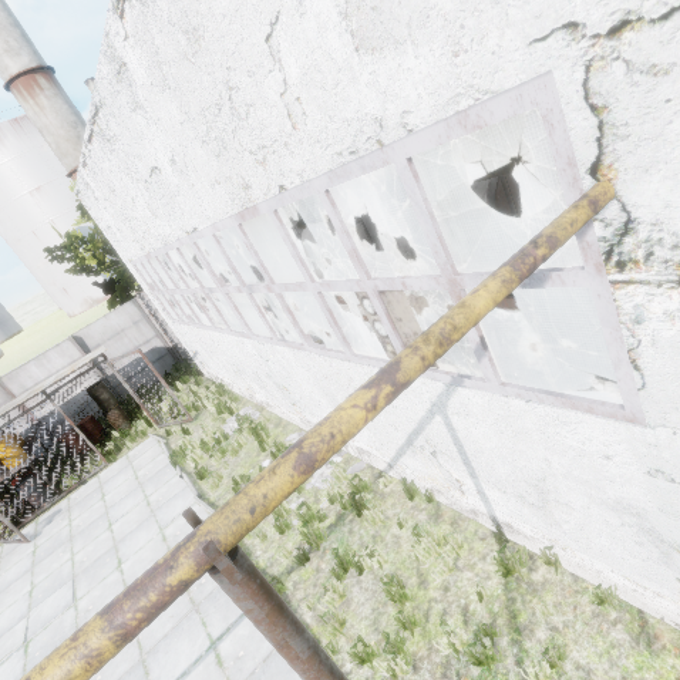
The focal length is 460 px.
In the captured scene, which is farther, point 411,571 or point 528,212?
point 528,212

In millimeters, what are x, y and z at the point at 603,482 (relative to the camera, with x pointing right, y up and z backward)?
(2326, -1261, -3920)

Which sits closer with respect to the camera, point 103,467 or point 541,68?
point 541,68

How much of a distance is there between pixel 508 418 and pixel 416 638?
3.16m

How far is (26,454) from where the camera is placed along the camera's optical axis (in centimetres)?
1455

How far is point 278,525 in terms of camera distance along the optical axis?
8212 millimetres

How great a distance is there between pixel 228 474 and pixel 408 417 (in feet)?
21.3

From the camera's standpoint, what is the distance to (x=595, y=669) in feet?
14.5

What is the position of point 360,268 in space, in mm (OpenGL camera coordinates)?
(233, 777, -4950)

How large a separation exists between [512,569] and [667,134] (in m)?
5.21

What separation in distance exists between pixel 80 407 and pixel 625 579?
20560mm

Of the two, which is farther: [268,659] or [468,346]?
[468,346]

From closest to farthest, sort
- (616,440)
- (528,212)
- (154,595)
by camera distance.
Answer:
(154,595), (616,440), (528,212)

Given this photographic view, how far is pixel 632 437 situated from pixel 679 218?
5.93 feet

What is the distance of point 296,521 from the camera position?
843 centimetres

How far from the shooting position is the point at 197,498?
1051 centimetres

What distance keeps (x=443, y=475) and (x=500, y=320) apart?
2.92 m

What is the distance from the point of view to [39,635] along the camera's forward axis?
921 cm

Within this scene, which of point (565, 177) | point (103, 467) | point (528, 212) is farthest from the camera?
point (103, 467)

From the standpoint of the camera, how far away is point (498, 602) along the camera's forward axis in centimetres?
541

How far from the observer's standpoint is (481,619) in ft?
17.5

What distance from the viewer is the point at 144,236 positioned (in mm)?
11886

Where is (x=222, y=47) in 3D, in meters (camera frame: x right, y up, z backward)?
(-1.12, 2.80, -4.43)
